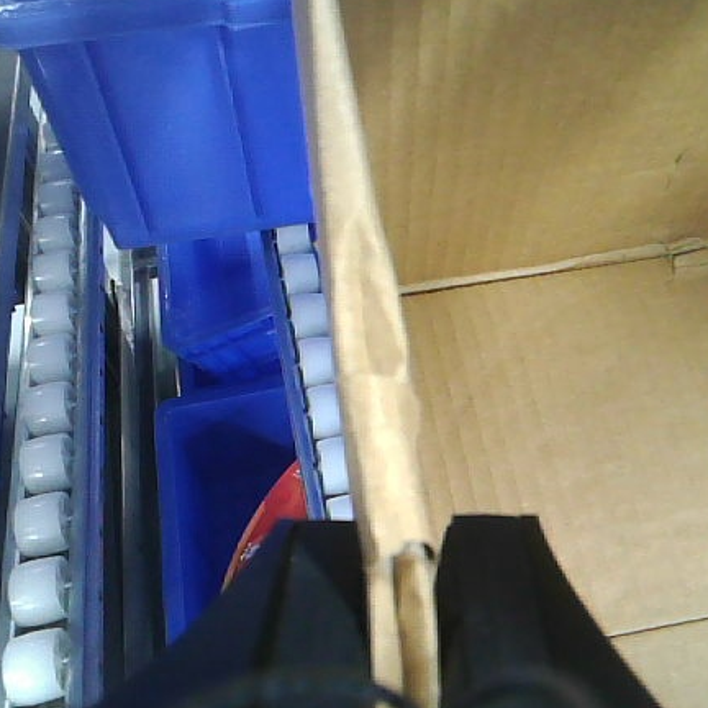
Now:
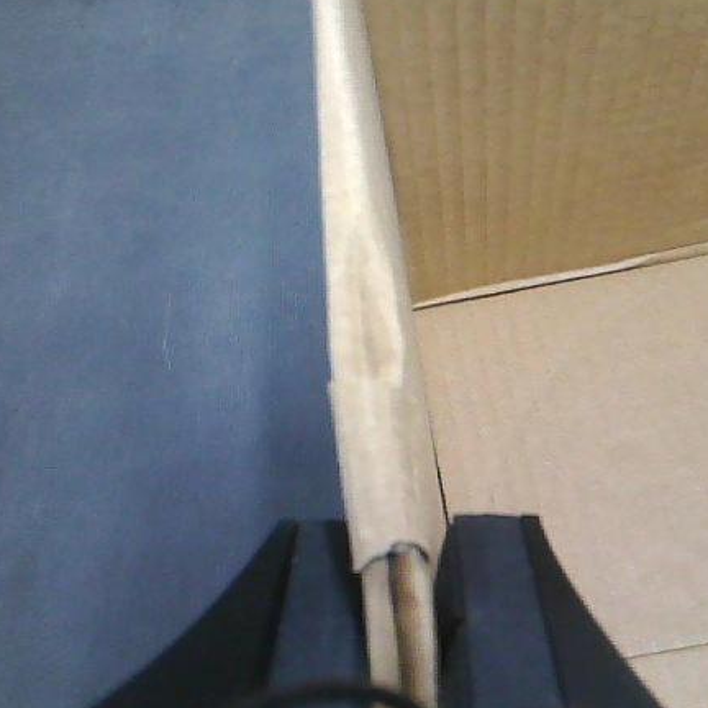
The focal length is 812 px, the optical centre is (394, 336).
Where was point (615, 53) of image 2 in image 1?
[568, 72]
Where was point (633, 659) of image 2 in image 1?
hidden
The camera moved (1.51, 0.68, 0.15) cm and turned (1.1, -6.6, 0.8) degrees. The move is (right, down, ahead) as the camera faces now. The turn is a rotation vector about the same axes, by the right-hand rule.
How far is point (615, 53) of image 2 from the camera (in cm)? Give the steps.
Same point in image 1: (568, 72)
Lens distortion: small
With the camera's turn undone = (568, 72) rotated by (-1.1, 6.6, -0.8) degrees = (664, 78)
Disparity in x = 664 - 615 = 49 px
Pixels from centre = 664 - 394 = 270 px
Depth = (focal length * move right - pixels from centre * move ahead) / disparity = (812 * 1.51 - 270 * 0.15) / 49 = (1226.12 - 40.5) / 49 = 1185.62 / 49 = 24.2 cm
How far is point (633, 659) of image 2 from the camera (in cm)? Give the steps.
Same point in image 1: hidden, so can't triangulate
Depth: about 28.2 cm
